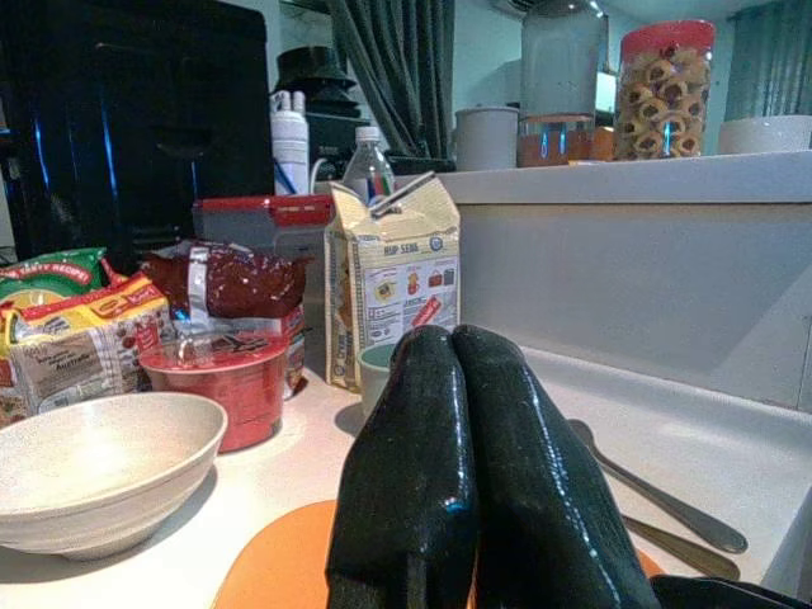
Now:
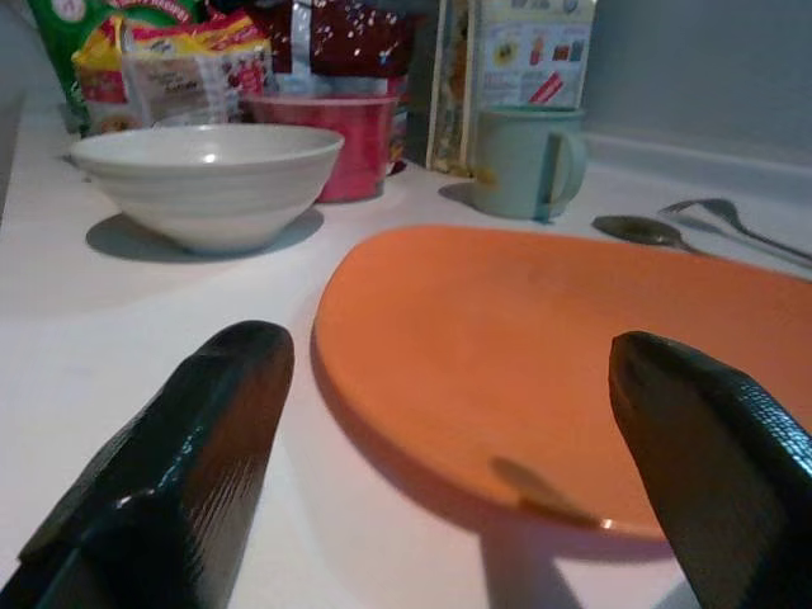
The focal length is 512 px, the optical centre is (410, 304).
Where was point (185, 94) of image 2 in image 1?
[77, 366]
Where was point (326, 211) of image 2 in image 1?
[222, 463]
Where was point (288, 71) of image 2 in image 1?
[187, 316]
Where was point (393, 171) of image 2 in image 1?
[294, 393]
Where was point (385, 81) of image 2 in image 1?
[278, 321]
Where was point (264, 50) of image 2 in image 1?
[161, 307]
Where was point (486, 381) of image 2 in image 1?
out of view
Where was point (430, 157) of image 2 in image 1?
[330, 374]
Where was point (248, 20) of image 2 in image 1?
[146, 280]
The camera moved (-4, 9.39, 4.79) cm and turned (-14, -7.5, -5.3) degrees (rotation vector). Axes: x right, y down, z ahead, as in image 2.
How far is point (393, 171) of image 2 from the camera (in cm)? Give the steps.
In image 1: (294, 393)
Lens distortion: small
Without the rotation = (294, 393) rotated by (14, 7.5, 5.3) degrees = (362, 259)
Shift in y = 259 - 171 = 88 px
Pixels from centre = 259 - 304 = -45 px
Depth = (focal length * move down - pixels from centre * move ahead) / shift = (512 * 9.39 - (-45) * 4.79) / 88 = (4807.68 - (-215.55)) / 88 = 5023.23 / 88 = 57.1 cm
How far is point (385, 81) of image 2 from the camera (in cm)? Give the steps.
In image 1: (278, 321)
Lens distortion: small
Without the rotation = (278, 321) rotated by (14, 7.5, 5.3) degrees = (350, 186)
Shift in y = 186 - 81 = 105 px
Pixels from centre = 186 - 304 = -118 px
Depth = (focal length * move down - pixels from centre * move ahead) / shift = (512 * 9.39 - (-118) * 4.79) / 105 = (4807.68 - (-565.22)) / 105 = 5372.9 / 105 = 51.2 cm
